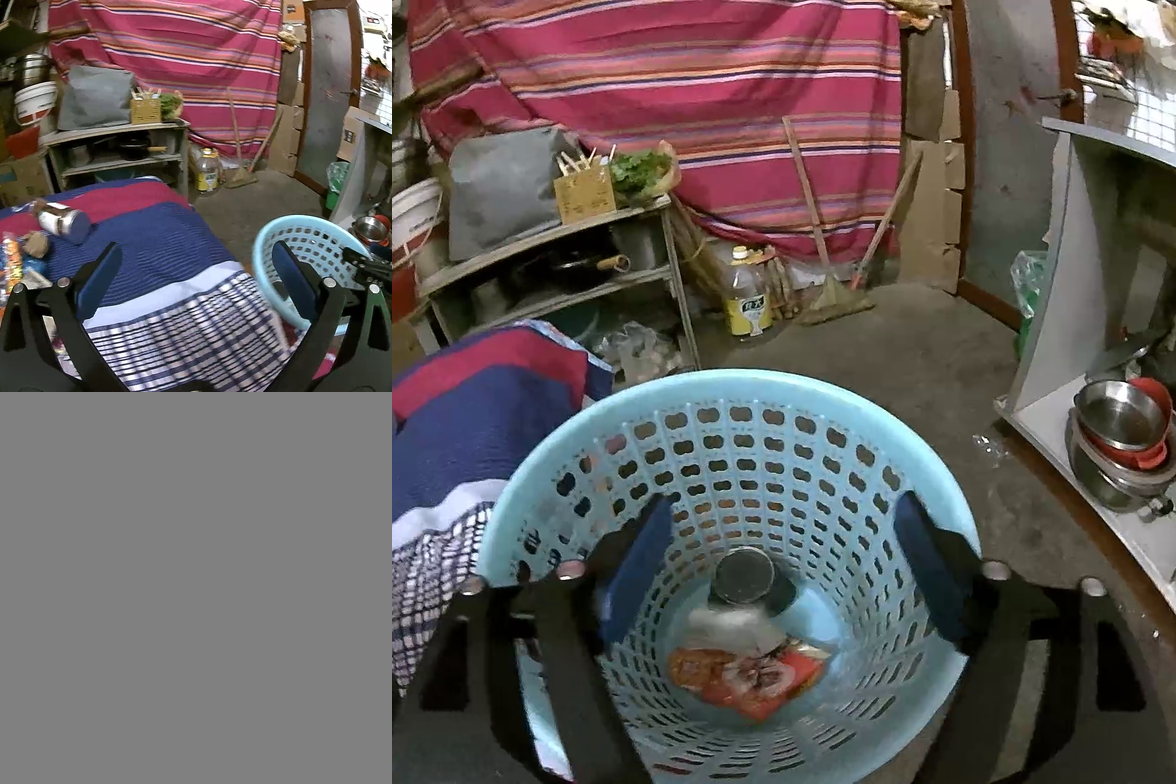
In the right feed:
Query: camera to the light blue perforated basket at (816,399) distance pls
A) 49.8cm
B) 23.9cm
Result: B)
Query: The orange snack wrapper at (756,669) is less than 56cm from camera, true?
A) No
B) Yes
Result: B)
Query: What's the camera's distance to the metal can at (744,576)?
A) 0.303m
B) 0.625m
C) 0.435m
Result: A)
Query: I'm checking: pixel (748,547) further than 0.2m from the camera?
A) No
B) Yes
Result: B)
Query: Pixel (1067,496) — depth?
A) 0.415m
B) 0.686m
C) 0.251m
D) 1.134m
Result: B)
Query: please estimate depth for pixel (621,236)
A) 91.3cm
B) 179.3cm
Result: A)
